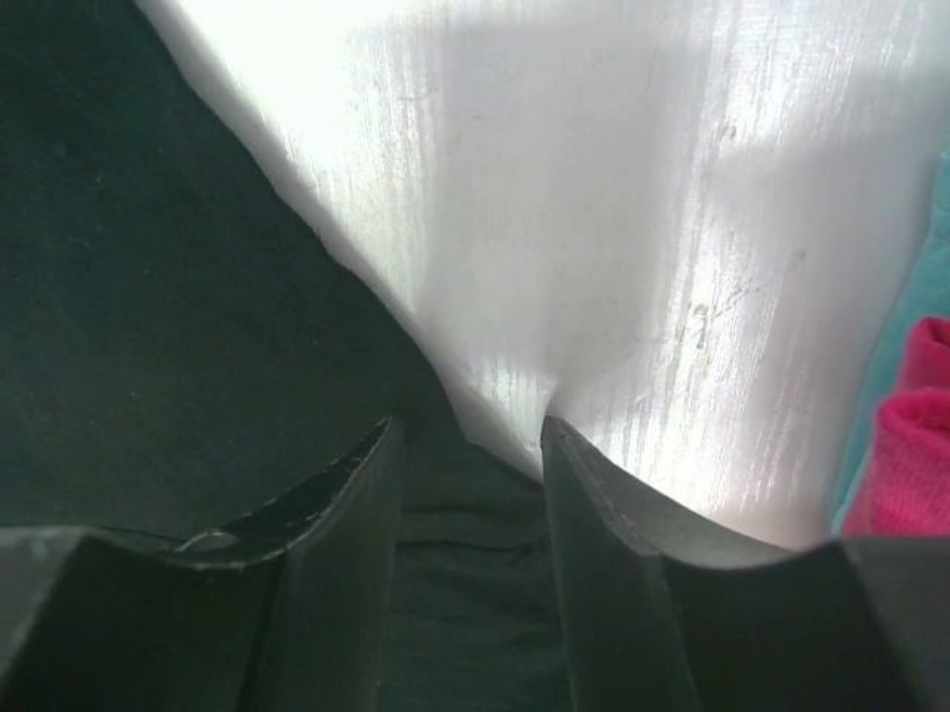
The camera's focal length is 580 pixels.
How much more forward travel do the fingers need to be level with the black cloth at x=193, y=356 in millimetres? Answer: 19 millimeters
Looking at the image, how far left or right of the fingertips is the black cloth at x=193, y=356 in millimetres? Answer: Left: 75 millimeters
